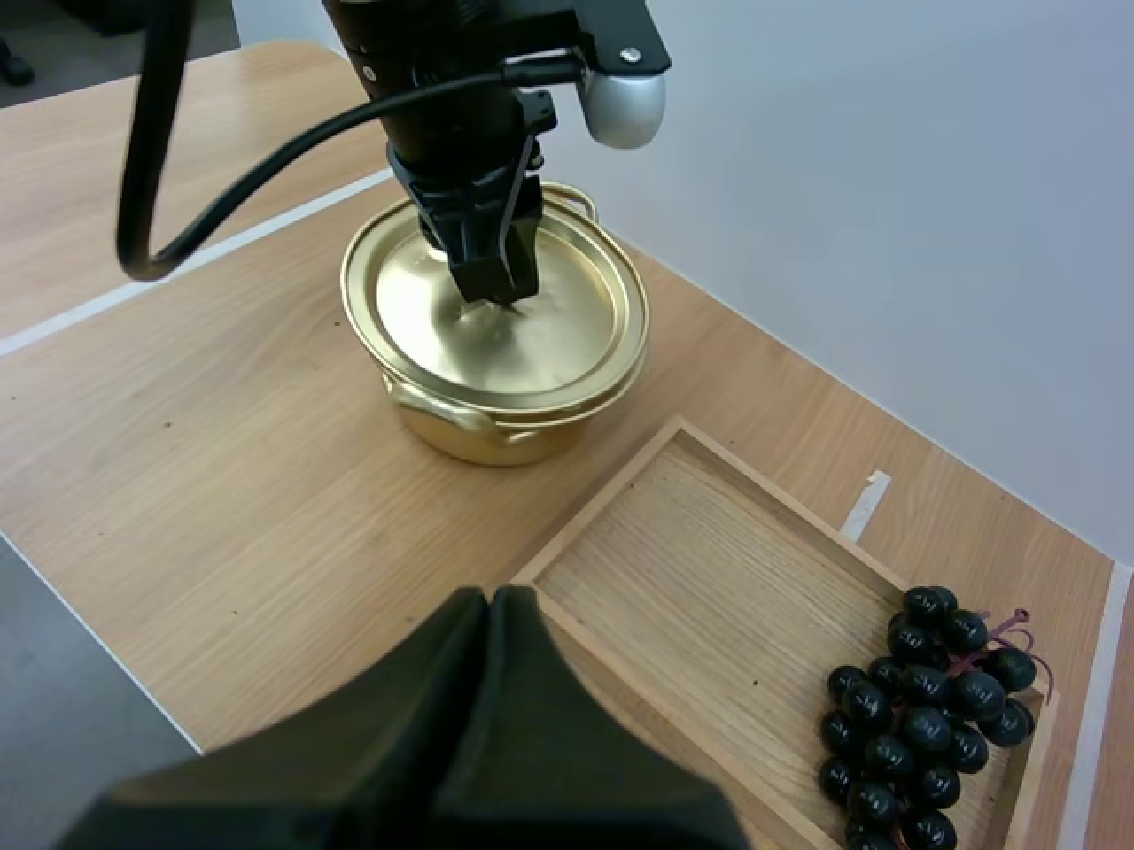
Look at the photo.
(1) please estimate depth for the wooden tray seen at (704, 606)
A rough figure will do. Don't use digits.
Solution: three hundred seventy-three millimetres
